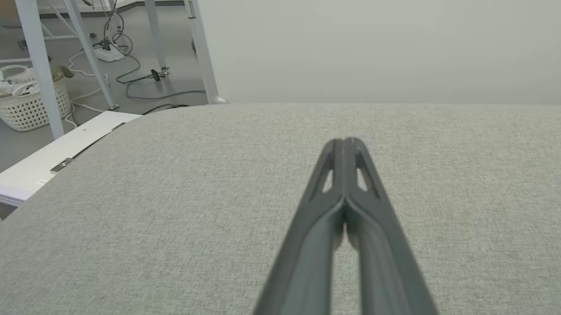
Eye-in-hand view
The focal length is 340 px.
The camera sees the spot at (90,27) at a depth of 2.473 m.
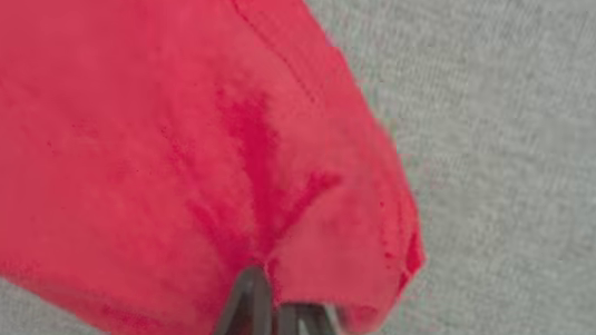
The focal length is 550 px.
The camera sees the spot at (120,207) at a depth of 0.149 m.
